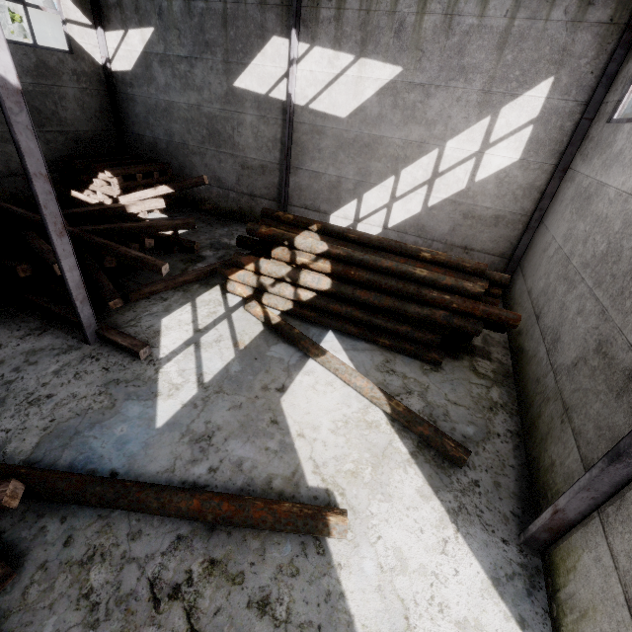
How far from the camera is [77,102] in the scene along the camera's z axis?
11.6 metres

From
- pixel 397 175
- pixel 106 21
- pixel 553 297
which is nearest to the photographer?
pixel 553 297

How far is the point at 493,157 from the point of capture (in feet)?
28.5

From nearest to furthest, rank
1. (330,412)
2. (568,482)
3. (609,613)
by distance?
(609,613) → (568,482) → (330,412)

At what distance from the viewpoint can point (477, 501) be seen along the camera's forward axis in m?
4.53

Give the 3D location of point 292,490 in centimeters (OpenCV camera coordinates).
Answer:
(-32, 239, 434)

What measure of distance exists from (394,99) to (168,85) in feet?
27.2

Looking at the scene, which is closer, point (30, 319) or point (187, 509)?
point (187, 509)

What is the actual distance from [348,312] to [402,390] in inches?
81.8

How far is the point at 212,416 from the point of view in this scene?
17.0 ft

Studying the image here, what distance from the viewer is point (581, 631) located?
3.08 m

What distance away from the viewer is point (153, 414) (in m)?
5.06

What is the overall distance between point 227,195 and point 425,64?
7.92 metres

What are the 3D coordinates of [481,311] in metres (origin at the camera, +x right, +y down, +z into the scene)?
(3.33, -0.09, 6.37)

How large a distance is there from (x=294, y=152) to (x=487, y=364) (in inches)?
350

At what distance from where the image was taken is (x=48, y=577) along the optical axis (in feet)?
10.8

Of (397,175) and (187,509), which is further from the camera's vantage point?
(397,175)

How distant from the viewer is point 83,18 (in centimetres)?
1095

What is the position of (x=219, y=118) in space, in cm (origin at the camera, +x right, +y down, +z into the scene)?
(-343, -705, 1126)

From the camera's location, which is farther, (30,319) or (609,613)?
(30,319)

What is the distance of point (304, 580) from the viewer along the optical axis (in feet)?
11.6

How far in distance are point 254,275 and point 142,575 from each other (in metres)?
5.75

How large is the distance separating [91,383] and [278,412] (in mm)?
3254
